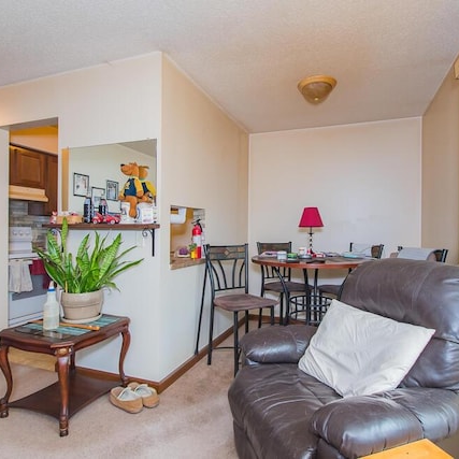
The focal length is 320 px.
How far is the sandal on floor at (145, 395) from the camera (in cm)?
209.0
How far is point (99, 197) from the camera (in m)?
2.570
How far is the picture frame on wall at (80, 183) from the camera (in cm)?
256.1
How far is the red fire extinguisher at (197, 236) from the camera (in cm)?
292.0
